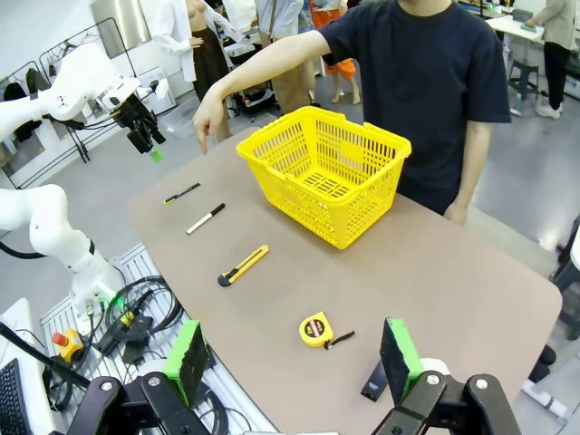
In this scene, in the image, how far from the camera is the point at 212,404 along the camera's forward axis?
0.67 m

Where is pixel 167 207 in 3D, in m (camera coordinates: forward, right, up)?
(0.989, -0.387, 0.064)

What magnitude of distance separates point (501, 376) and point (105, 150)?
14.125 feet

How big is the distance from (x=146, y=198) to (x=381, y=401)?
0.93m

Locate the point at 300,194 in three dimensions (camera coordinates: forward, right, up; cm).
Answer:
(67.5, 2.1, 6.8)

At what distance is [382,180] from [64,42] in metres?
4.27

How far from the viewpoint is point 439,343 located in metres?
0.55

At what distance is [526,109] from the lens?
105.70 inches

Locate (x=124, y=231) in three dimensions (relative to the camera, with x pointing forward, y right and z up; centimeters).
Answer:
(239.6, -131.4, -3.2)

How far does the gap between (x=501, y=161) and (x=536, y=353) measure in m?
2.26

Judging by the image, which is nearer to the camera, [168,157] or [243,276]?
[243,276]

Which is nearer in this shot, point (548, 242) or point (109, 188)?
point (548, 242)

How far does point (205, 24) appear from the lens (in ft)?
6.75

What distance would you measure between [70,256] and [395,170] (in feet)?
2.86

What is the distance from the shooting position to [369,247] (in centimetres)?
73.5

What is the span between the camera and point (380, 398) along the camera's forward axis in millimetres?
504

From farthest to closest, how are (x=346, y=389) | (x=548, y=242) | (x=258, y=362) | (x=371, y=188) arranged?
(x=548, y=242)
(x=371, y=188)
(x=258, y=362)
(x=346, y=389)

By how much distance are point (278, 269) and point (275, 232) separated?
0.12m

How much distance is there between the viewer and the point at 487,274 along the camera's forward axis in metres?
0.62

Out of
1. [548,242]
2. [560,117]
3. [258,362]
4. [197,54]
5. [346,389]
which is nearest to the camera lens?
[346,389]

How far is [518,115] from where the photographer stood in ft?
8.60

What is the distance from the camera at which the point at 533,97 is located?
2.84 metres

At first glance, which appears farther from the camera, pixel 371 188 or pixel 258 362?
pixel 371 188
